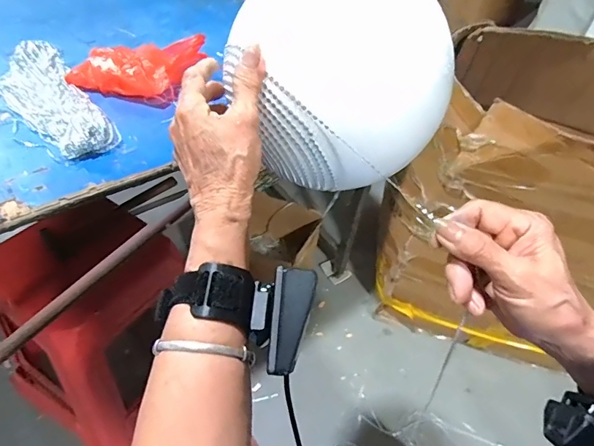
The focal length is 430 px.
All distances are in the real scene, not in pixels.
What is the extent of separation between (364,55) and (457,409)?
115.6 cm

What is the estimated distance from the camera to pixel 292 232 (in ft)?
4.436

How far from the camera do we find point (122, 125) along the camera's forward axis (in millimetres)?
703

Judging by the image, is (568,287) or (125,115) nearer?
(568,287)

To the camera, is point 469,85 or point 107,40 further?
point 469,85

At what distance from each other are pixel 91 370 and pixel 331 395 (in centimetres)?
59.8

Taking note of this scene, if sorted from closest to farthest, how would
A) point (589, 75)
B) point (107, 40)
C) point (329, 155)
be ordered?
1. point (329, 155)
2. point (107, 40)
3. point (589, 75)

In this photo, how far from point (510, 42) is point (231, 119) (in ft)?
3.716

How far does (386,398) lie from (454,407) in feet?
0.719

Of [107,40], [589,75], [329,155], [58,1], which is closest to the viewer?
[329,155]

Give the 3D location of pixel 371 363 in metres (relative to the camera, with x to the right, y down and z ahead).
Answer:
(0.211, 0.398, 1.208)

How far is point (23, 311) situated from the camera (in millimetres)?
706

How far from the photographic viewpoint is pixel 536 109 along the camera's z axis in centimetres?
126.4

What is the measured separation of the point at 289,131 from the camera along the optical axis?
0.316m

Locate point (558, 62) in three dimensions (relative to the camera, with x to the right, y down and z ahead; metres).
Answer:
(0.715, -0.438, 1.165)

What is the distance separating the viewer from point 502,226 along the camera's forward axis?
284 mm

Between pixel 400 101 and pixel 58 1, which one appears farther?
pixel 58 1

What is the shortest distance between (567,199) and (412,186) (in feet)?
1.154

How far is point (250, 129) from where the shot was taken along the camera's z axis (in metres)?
0.288

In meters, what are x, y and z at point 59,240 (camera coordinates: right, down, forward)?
(-0.446, 0.032, 0.803)

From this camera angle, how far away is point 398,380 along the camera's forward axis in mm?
1189

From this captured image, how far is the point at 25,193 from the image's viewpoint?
56.4cm

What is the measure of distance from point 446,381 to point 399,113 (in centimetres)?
111.3
